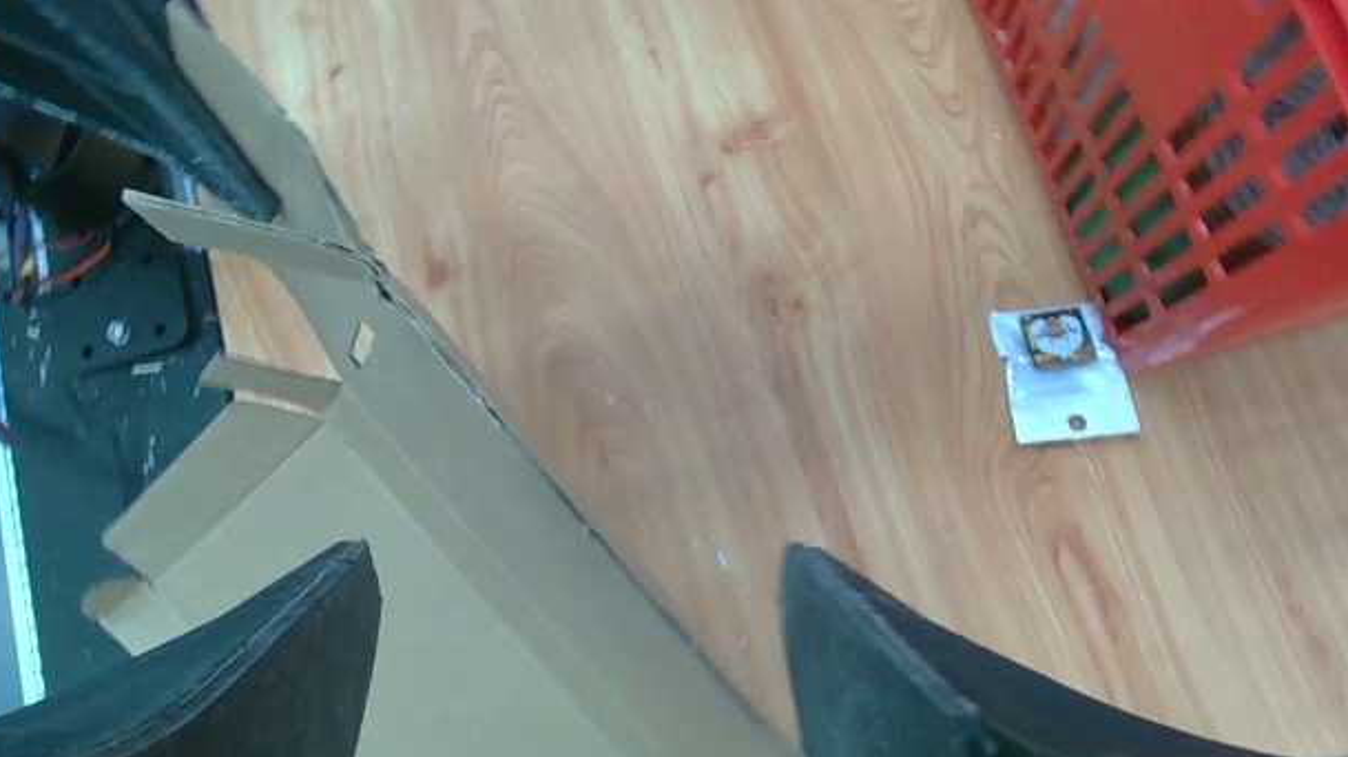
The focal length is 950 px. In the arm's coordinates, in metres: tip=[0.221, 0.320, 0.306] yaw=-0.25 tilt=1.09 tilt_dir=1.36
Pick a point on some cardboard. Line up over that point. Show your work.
Cardboard: at (561, 747)
Spot straight below the gripper: (627, 628)
Gap right in the picture: about -0.021 m
Gap up in the picture: about -0.046 m
Picture right, in the arm's axes = (cos(yaw), sin(yaw)) = (cos(-0.25), sin(-0.25)) = (0.969, -0.247)
Picture up, in the arm's axes = (-sin(yaw), cos(yaw)) = (0.247, 0.969)
Move = gap right * picture right + gap up * picture up = -0.021 * (0.969, -0.247) + (-0.046) * (0.247, 0.969) = (-0.032, -0.039) m
Target = tip + move = (0.221, 0.320) + (-0.032, -0.039) = (0.189, 0.281) m
Length of the move = sqrt((-0.032)^2 + (-0.039)^2) = 0.050 m
Lined up to begin with (within 0.02 m)? 0.050 >= 0.02, so no
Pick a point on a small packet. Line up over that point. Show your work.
Small packet: at (1070, 390)
Spot straight below the gripper: (627, 628)
Gap right in the picture: about 0.200 m
Gap up in the picture: about 0.103 m
Picture right, in the arm's axes = (cos(yaw), sin(yaw)) = (cos(-0.25), sin(-0.25)) = (0.969, -0.247)
Picture up, in the arm's axes = (-sin(yaw), cos(yaw)) = (0.247, 0.969)
Move = gap right * picture right + gap up * picture up = 0.200 * (0.969, -0.247) + 0.103 * (0.247, 0.969) = (0.219, 0.050) m
Target = tip + move = (0.221, 0.320) + (0.219, 0.050) = (0.440, 0.370) m
Length of the move = sqrt(0.219^2 + 0.050^2) = 0.225 m
Lined up to begin with (within 0.02 m)? 0.225 >= 0.02, so no
